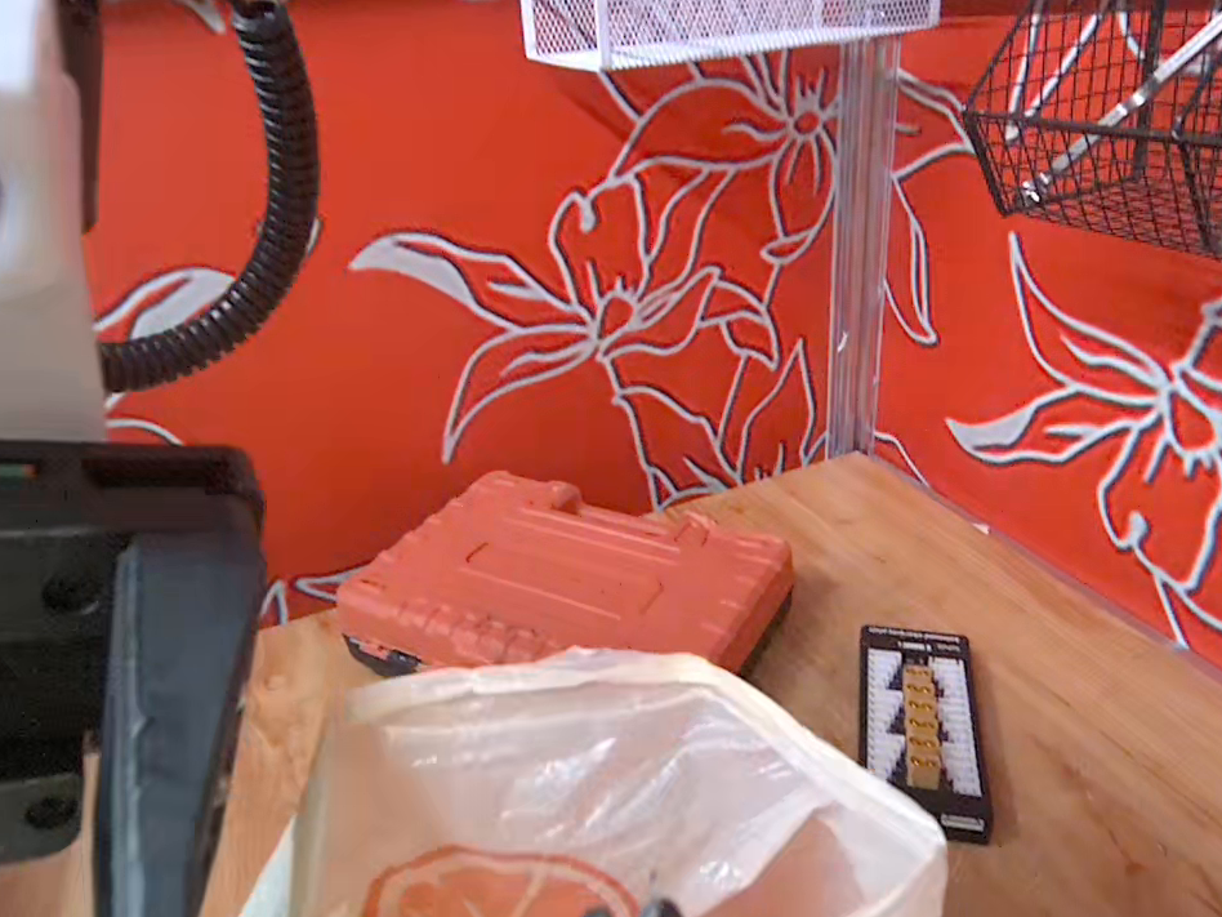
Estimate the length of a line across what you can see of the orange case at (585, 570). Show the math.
Physical size ≈ 29.5 cm
Opposite edges: (367, 567), (793, 573)
Size in the image = √((793 − 367)² + (573 − 567)²) = 426 px
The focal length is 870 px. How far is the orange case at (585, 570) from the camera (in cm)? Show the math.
Distance = focal length × physical size ÷ size in the image = 870 × 29.5 ÷ 426 = 60.2 cm
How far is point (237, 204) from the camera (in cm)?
59.3
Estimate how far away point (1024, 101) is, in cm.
61.6
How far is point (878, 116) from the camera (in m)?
0.754
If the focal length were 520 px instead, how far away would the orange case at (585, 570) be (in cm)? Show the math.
Distance = focal length × physical size ÷ size in the image = 520 × 29.5 ÷ 426 = 36.0 cm
